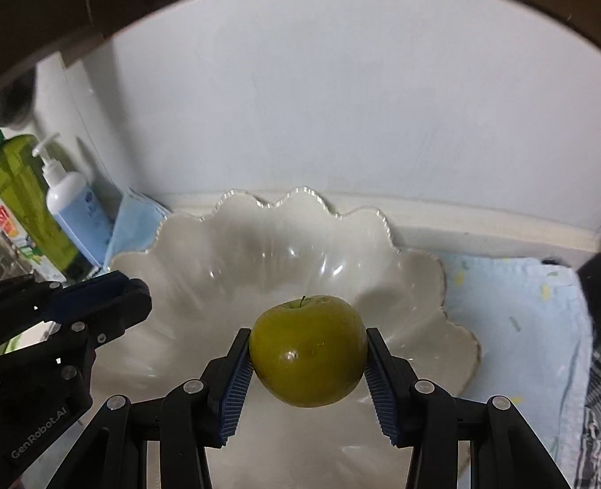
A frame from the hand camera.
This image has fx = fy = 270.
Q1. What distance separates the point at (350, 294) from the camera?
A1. 20.8 centimetres.

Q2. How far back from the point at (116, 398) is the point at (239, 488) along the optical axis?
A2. 6.4 centimetres.

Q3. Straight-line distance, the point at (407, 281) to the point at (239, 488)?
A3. 18.7 centimetres.

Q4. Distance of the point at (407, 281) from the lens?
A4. 17.6 centimetres.

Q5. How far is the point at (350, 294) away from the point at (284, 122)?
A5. 14.3 centimetres.

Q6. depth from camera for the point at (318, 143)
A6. 20.6 centimetres.

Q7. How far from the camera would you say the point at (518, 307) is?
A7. 18.3 centimetres.

